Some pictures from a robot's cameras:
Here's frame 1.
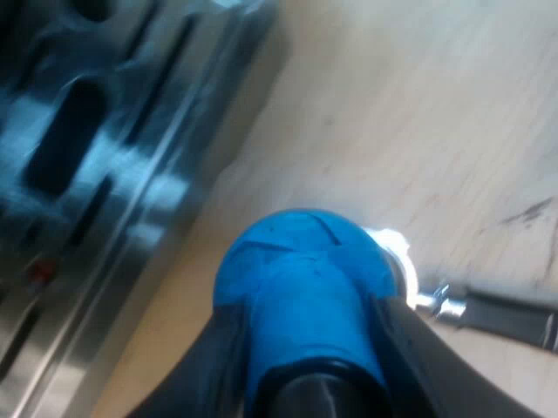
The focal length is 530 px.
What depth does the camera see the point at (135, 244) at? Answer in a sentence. From the lens, the point at (135, 244) is about 21.9 centimeters away.
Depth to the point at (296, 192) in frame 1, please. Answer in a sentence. Along the camera's viewing axis, the point at (296, 192) in frame 1 is 28.0 centimeters out.
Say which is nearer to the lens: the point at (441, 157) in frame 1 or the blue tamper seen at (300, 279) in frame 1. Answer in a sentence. In the comparison between the point at (441, 157) in frame 1 and the blue tamper seen at (300, 279) in frame 1, the closer to the camera is the blue tamper seen at (300, 279) in frame 1.
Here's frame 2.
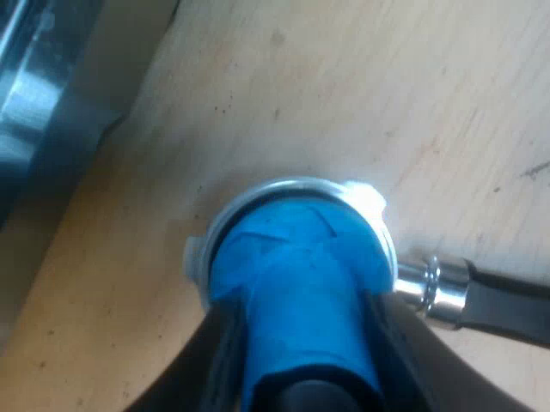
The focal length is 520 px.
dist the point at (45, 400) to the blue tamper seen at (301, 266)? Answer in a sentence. The estimated distance from the blue tamper seen at (301, 266) to the point at (45, 400) is 11.4 centimeters.
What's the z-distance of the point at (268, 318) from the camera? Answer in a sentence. Seen from the camera, the point at (268, 318) lies at a depth of 9.7 centimeters.
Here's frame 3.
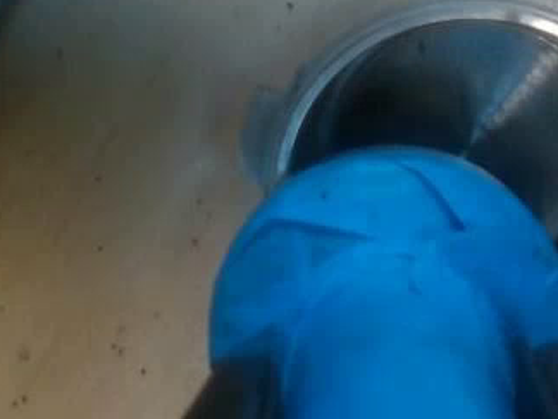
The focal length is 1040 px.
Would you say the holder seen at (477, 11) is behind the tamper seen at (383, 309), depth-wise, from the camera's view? yes
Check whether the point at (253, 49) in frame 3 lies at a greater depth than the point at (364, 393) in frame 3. yes
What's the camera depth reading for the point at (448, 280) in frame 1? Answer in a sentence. The distance between the lens and the point at (448, 280) in frame 1 is 28.6 centimeters.
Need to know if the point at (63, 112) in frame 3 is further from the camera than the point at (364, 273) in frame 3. yes
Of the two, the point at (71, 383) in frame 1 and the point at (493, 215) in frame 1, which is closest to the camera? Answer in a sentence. The point at (71, 383) in frame 1 and the point at (493, 215) in frame 1 differ in depth, and the closer of them is the point at (71, 383) in frame 1.
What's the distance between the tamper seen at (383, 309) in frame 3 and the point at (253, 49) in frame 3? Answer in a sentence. The distance of the tamper seen at (383, 309) in frame 3 from the point at (253, 49) in frame 3 is about 7.8 centimeters.
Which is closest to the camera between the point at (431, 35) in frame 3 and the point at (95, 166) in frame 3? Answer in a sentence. Looking at the point at (431, 35) in frame 3 and the point at (95, 166) in frame 3, the camera sits closer to the point at (431, 35) in frame 3.
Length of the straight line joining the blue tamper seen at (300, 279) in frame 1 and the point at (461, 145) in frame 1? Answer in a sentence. distance from the blue tamper seen at (300, 279) in frame 1 to the point at (461, 145) in frame 1 is roughly 20.9 centimeters
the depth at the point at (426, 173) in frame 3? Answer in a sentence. The point at (426, 173) in frame 3 sits 12.7 centimeters from the camera.
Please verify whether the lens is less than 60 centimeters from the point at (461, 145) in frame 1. yes
